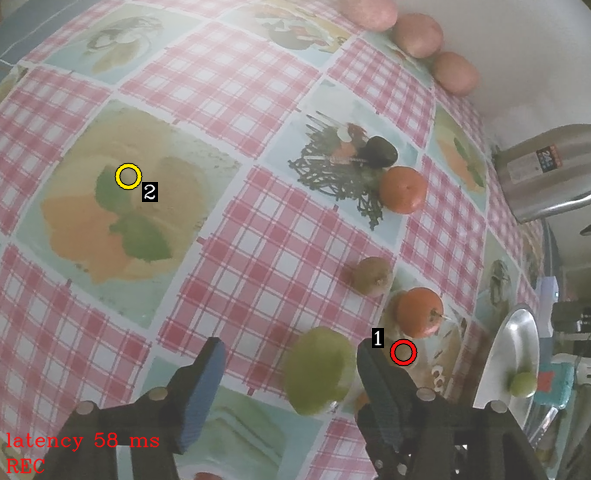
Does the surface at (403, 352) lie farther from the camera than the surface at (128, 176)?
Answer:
yes
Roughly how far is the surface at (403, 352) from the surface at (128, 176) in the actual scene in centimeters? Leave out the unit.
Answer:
20.7
